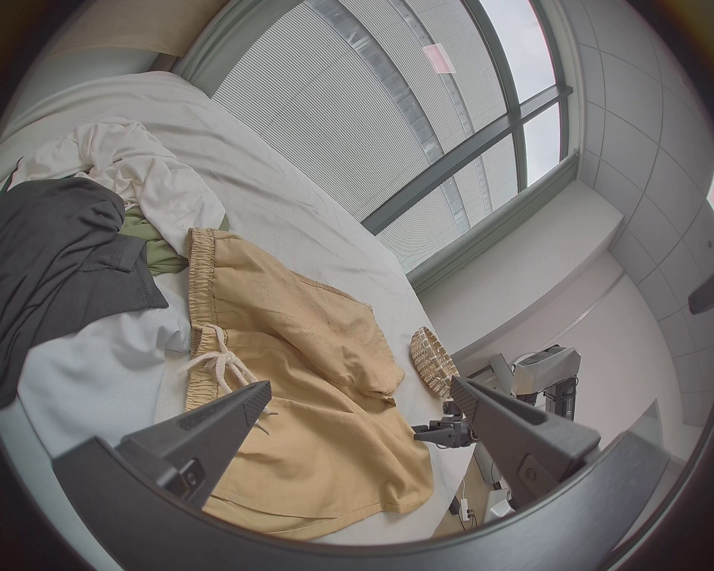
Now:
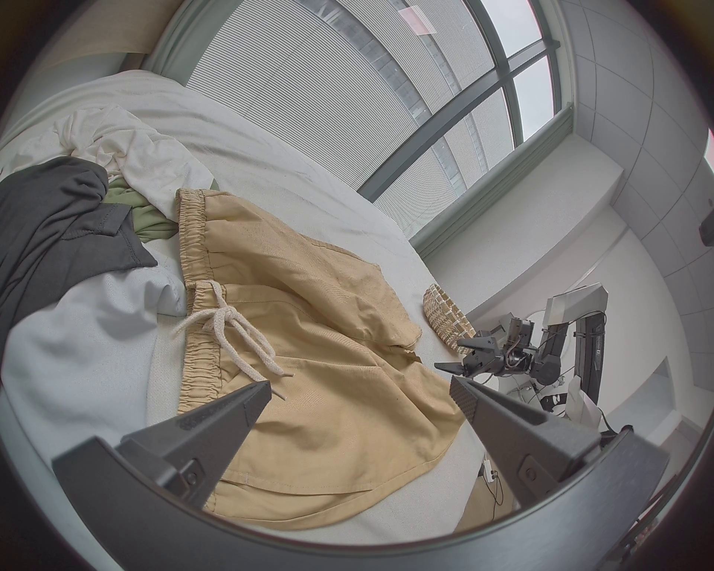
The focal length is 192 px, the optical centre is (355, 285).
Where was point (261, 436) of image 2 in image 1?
[247, 463]
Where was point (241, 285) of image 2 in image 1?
[241, 332]
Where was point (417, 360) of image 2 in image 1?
[394, 406]
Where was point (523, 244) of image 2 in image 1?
[519, 287]
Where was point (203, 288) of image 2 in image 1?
[208, 334]
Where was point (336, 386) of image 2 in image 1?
[315, 425]
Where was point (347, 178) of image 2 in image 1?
[353, 209]
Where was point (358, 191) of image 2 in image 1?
[362, 222]
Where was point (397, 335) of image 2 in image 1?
[378, 382]
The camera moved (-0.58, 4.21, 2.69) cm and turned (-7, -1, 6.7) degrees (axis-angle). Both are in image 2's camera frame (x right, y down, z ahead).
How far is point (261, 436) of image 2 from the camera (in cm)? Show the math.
In image 1: (247, 463)
Lens distortion: too large to triangulate
Depth ≈ 11.6 cm
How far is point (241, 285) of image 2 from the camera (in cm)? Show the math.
In image 1: (241, 332)
Lens distortion: too large to triangulate
Depth ≈ 17.0 cm
